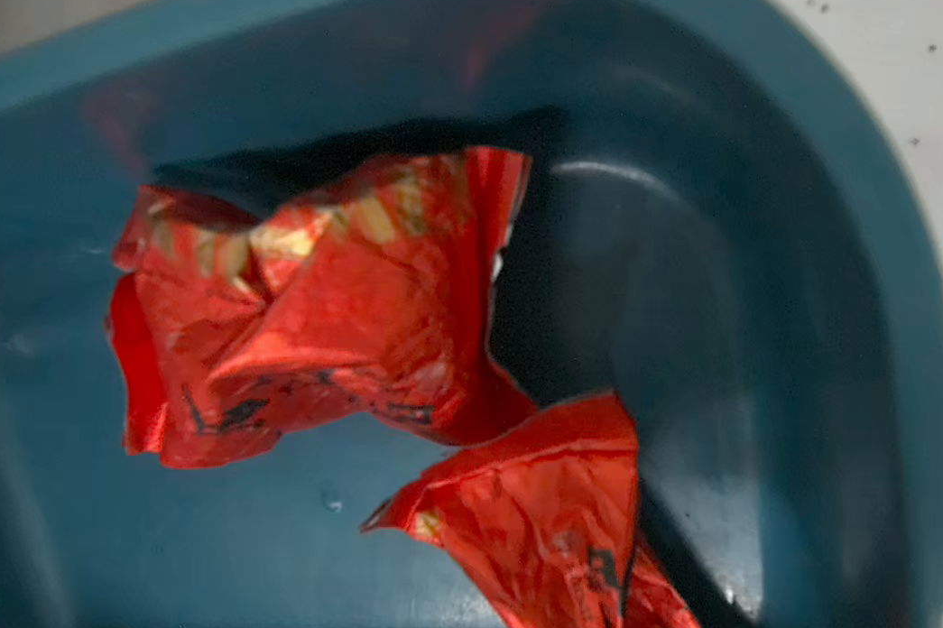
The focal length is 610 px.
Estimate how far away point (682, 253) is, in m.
0.135
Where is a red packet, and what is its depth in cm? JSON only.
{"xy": [292, 320], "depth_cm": 10.2}
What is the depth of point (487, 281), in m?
0.119
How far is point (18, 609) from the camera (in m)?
0.189
